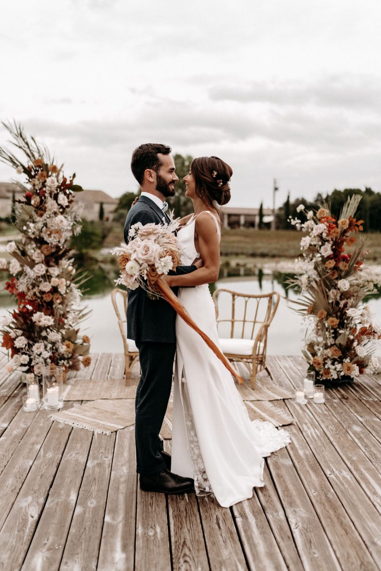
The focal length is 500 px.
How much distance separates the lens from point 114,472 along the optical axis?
2.99m

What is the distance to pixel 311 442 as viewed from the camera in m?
3.45

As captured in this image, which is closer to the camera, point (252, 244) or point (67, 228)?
point (67, 228)

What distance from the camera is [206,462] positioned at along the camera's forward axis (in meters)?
2.64

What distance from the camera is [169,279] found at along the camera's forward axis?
254 cm

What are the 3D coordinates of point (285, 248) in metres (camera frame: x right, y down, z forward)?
(2.61, -1.02, 13.66)

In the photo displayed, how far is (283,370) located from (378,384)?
1.02 meters

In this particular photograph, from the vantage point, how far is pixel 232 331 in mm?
5555

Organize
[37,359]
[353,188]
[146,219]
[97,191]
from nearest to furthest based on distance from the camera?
[146,219], [37,359], [353,188], [97,191]

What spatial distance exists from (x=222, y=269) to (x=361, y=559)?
541 inches

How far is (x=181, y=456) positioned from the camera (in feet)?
9.07

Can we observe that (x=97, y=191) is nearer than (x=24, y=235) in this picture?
No

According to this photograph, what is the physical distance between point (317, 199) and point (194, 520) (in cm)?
385

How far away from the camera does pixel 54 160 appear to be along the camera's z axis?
4797 mm

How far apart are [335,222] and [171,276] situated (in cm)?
278

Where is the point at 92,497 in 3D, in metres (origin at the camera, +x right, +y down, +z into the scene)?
(-0.53, 1.14, 2.68)

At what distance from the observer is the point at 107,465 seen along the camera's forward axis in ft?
10.1

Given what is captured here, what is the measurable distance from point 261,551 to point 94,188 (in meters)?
11.1

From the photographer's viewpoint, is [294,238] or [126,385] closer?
[126,385]

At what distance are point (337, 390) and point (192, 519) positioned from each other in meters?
2.60

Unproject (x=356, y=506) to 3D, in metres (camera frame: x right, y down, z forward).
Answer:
(0.86, 1.15, 2.58)

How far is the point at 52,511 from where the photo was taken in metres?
2.54

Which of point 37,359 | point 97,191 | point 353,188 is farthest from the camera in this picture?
point 97,191
